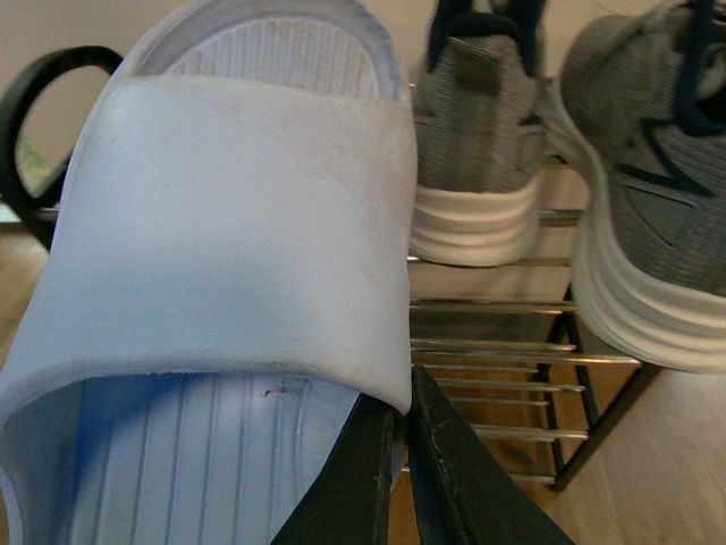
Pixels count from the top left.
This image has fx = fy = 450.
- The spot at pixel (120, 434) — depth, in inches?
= 4.3
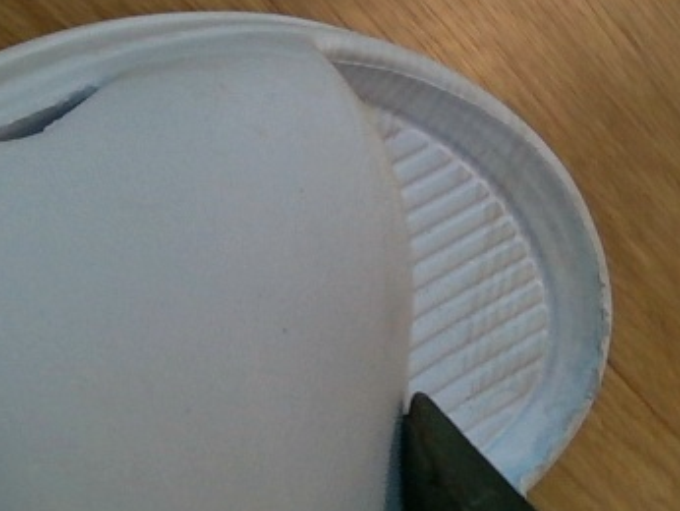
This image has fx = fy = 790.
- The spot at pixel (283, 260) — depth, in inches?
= 3.3
